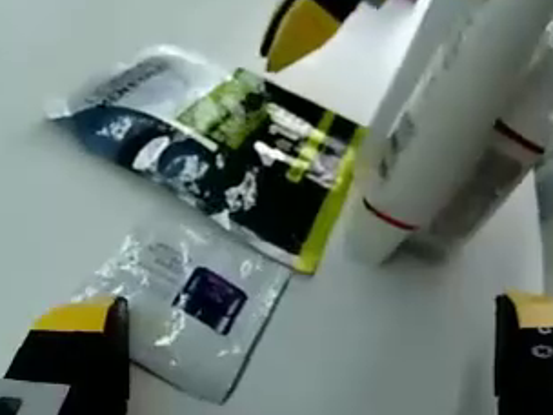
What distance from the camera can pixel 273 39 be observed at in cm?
21.3

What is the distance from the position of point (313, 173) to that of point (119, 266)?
109mm

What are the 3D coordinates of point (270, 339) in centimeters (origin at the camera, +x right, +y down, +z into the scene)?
(-0.3, 4.8, 13.4)

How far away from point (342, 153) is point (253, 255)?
92 mm

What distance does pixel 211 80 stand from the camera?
0.23 m

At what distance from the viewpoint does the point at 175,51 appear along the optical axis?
243 millimetres

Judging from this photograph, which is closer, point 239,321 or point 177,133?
point 239,321

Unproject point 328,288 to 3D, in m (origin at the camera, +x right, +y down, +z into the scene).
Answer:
(0.021, 0.034, 0.157)

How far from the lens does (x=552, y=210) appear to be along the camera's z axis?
0.25 m

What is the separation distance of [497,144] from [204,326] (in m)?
0.12

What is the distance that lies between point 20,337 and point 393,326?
14.3 cm

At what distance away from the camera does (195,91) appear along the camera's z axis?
22.0 centimetres

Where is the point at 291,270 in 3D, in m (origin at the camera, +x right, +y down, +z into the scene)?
(0.006, 0.026, 0.157)

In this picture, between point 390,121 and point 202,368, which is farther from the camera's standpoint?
point 390,121

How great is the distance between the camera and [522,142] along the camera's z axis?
11.7 cm

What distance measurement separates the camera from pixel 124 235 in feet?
0.48

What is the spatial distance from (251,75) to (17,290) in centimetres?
19.2

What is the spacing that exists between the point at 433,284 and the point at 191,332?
111 mm

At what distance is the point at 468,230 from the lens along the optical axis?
153 mm

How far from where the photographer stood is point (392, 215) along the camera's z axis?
0.14 m

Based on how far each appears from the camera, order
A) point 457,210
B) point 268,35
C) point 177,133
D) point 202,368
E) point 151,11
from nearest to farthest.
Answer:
point 202,368 < point 457,210 < point 177,133 < point 268,35 < point 151,11

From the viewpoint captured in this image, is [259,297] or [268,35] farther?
[268,35]

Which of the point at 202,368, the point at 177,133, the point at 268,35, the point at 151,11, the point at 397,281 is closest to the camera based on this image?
the point at 202,368
